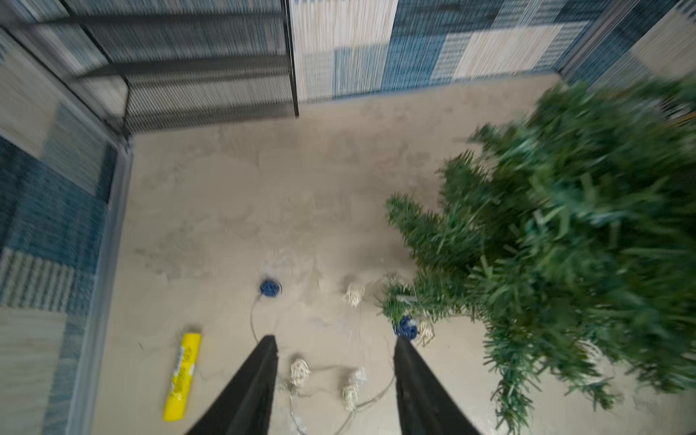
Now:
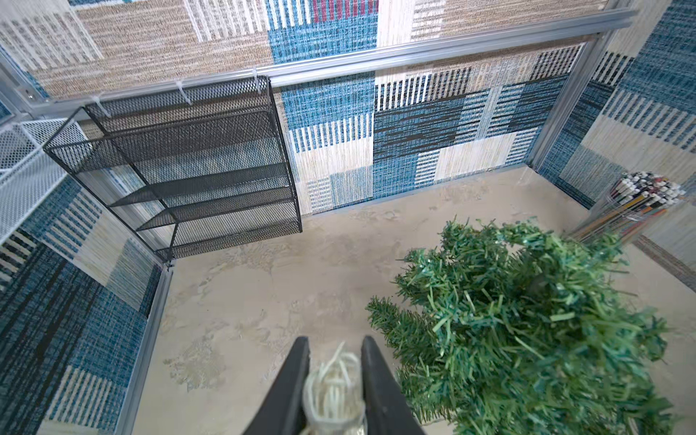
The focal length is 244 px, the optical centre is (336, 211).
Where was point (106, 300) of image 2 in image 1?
[45, 176]
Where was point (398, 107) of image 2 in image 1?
out of view
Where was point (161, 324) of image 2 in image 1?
[127, 212]
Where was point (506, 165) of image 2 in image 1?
[534, 71]
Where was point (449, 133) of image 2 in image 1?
[490, 10]
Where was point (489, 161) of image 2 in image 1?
[518, 62]
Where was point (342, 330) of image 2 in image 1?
[341, 232]
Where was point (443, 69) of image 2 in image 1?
out of view
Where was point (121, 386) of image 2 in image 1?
[88, 274]
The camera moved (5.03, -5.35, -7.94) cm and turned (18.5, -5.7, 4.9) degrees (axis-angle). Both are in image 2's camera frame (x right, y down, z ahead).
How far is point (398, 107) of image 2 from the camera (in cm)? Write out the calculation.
Same point in image 1: out of view, so can't triangulate
Estimated depth ≈ 61.2 cm
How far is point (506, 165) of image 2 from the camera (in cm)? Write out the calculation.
Same point in image 1: (534, 71)
Lens distortion: small, but non-square pixels can throw off triangulation
Estimated depth ≈ 84.1 cm
